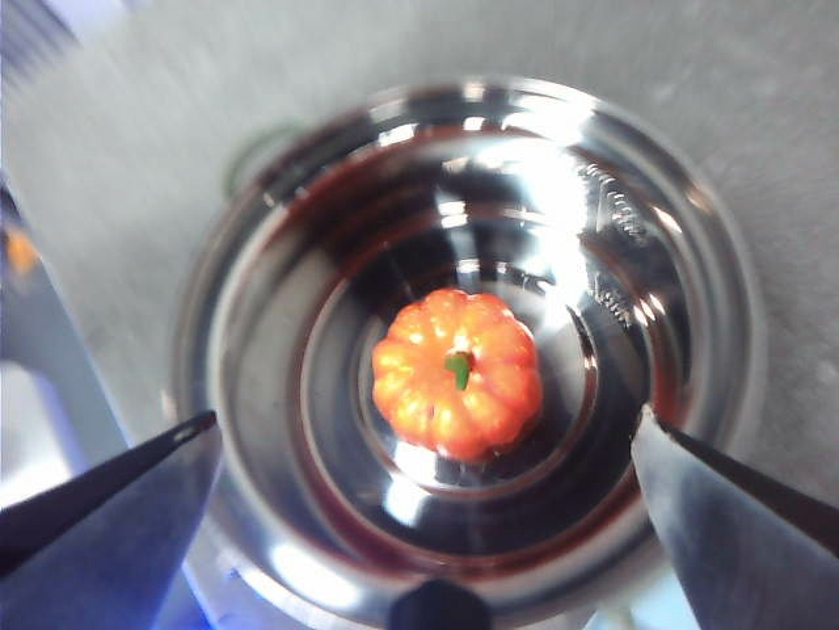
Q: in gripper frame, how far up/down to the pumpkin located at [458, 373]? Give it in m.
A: 0.045 m down
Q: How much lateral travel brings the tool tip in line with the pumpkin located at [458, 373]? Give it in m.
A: 0.013 m to the right
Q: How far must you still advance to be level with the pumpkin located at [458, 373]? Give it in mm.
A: 116 mm
